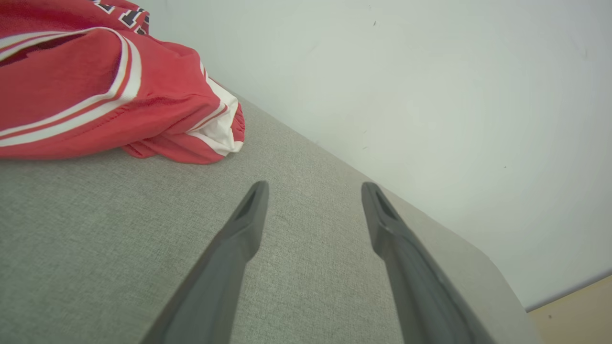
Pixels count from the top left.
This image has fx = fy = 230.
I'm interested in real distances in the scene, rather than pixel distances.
(1) distance from pixel (115,28) to pixel (146,21)?
Solution: 4.4 centimeters
(2) Let me know the depth of pixel (176,198).
Solution: 20.2 centimeters
(3) Depth reading at pixel (172,285)?
Solution: 16.0 centimeters
(4) Can you tell how far pixel (534,102) is from the camera?
Solution: 56.4 centimeters
